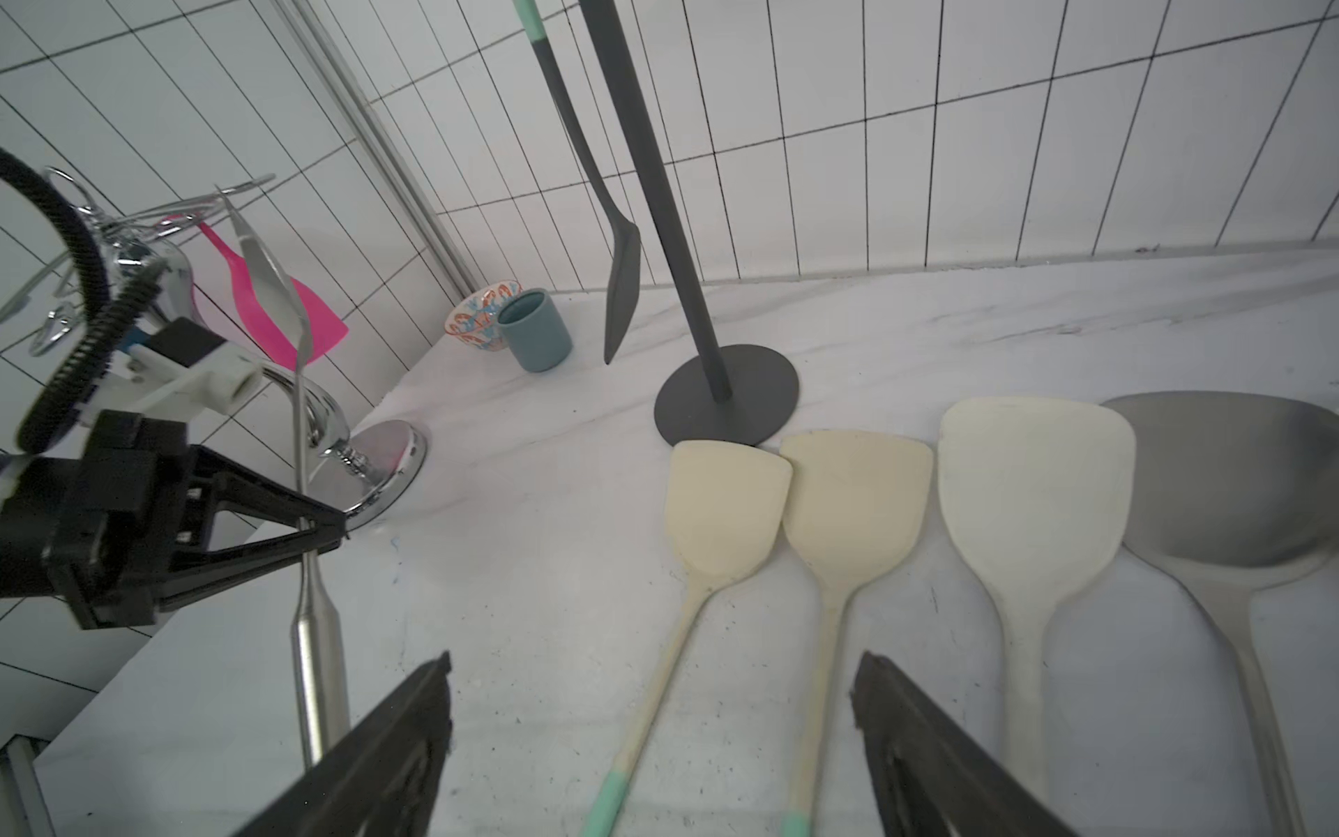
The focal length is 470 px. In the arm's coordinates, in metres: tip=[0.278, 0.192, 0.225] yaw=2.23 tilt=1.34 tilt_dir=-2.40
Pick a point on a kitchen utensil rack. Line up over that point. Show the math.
Kitchen utensil rack: pixel (674, 217)
Spot straight below the gripper: below the picture
Error right in the picture ≈ 0.008 m
Error up in the picture ≈ 0.304 m
Picture right, in the arm's axes = (cos(yaw), sin(yaw)) = (cos(2.23), sin(2.23)) = (-0.612, 0.790)
Picture up, in the arm's axes = (-sin(yaw), cos(yaw)) = (-0.790, -0.612)
Move = error right · picture right + error up · picture up = 0.008 · (-0.612, 0.790) + 0.304 · (-0.790, -0.612) = (-0.245, -0.180) m
New position = tip + move = (0.278, 0.192) + (-0.245, -0.180) = (0.033, 0.012) m
Length of the move = √((-0.245)² + (-0.180)²) = 0.304 m
Lined up to begin with (within 0.02 m)? 0.304 ≥ 0.02, so no
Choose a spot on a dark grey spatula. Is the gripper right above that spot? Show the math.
Dark grey spatula: pixel (622, 291)
Spot straight below the gripper: below the picture
Error right in the picture ≈ -0.046 m
Error up in the picture ≈ 0.301 m
Picture right, in the arm's axes = (cos(yaw), sin(yaw)) = (cos(2.23), sin(2.23)) = (-0.612, 0.790)
Picture up, in the arm's axes = (-sin(yaw), cos(yaw)) = (-0.790, -0.612)
Move = error right · picture right + error up · picture up = -0.046 · (-0.612, 0.790) + 0.301 · (-0.790, -0.612) = (-0.210, -0.221) m
New position = tip + move = (0.278, 0.192) + (-0.210, -0.221) = (0.068, -0.029) m
Length of the move = √((-0.210)² + (-0.221)²) = 0.305 m
Lined up (within 0.02 m)? 0.305 ≥ 0.02, so no
